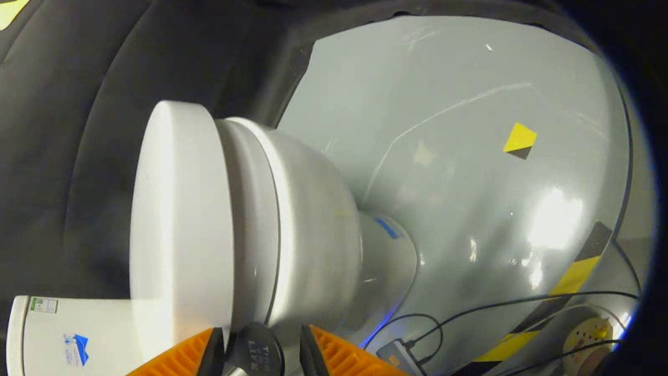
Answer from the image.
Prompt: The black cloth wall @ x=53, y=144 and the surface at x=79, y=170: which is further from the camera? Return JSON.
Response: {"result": "surface at x=79, y=170"}

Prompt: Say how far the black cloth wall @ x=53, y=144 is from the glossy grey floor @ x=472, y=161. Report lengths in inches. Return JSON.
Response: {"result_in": 37.7}

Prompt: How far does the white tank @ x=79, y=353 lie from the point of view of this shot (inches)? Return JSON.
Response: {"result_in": 8.3}

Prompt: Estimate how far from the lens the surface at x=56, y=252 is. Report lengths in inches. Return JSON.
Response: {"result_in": 20.2}

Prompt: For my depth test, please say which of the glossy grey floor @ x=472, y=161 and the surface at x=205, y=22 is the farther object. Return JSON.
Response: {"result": "surface at x=205, y=22"}

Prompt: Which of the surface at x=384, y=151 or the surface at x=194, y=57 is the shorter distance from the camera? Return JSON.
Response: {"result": "surface at x=384, y=151"}

